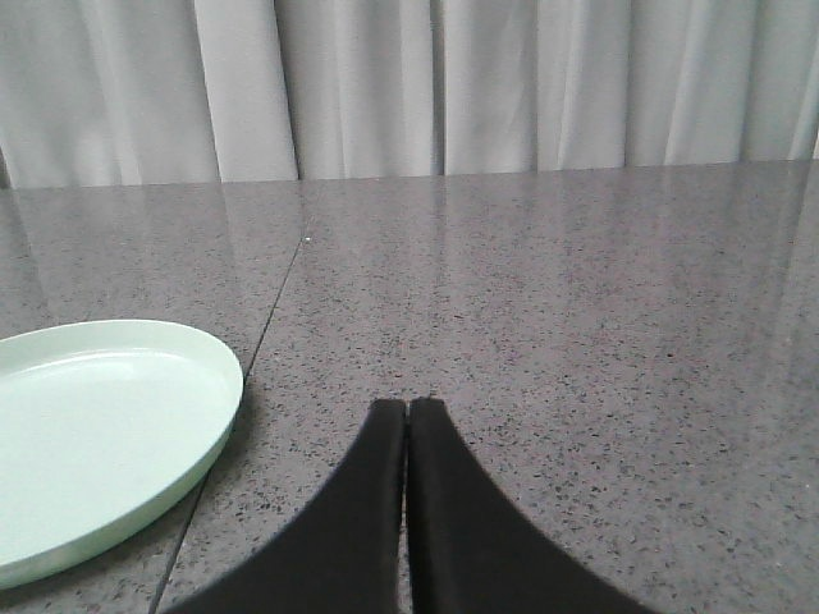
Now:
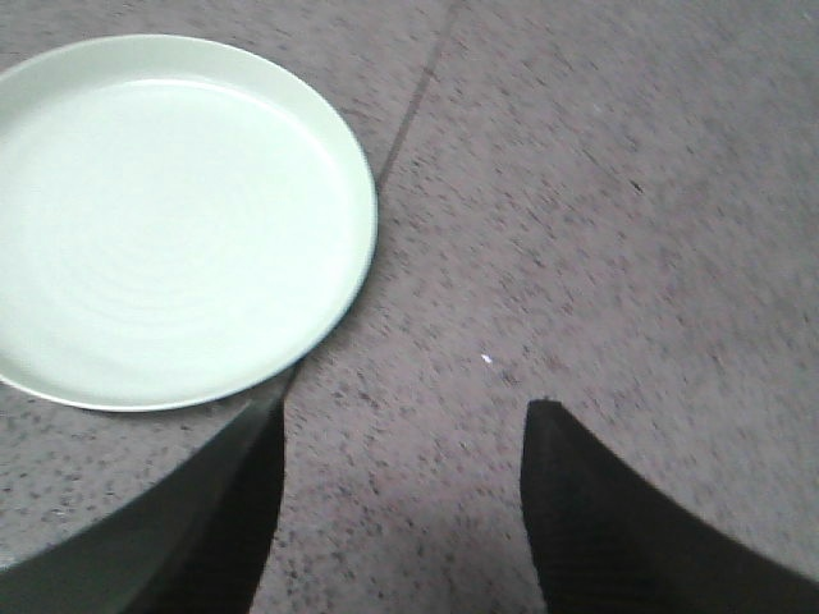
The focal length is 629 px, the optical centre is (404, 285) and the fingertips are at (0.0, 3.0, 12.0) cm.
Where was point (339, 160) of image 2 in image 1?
[216, 369]
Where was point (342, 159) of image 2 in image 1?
[218, 367]
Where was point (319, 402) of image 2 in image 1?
[221, 525]
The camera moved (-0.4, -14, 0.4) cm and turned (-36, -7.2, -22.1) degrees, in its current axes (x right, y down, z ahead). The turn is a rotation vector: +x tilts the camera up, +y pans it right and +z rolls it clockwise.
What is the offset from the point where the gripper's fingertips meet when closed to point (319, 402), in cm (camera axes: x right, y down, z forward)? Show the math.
In image 1: (221, 525)
Lens distortion: small
Without the rotation = (221, 525) rotated by (36, 7.2, 22.1) degrees = (308, 54)
Parallax in y = 54 − 402 = -348 px
Pixels from centre = 54 − 285 = -231 px
Depth = (focal length × move down − pixels from centre × move ahead) ÷ parallax = (629 × (-14) − (-231) × 0.4) ÷ (-348) = (-8806 − (-92.4)) ÷ (-348) = -8713.6 ÷ (-348) = 25.0 cm
Right of the camera = (x − centre x) × depth ÷ focal length = (319 − 404) × 25.0 ÷ 629 = -3.4 cm
Down from the camera = (y − centre y) × depth ÷ focal length = (402 − 285) × 25.0 ÷ 629 = 4.7 cm
Offset = (right, down, depth) − fingertips = (-3.4, 4.7, 25.0) − (0.0, 3.0, 12.0) = (-3.4, 1.7, 13.0) cm
Between the fingers? no
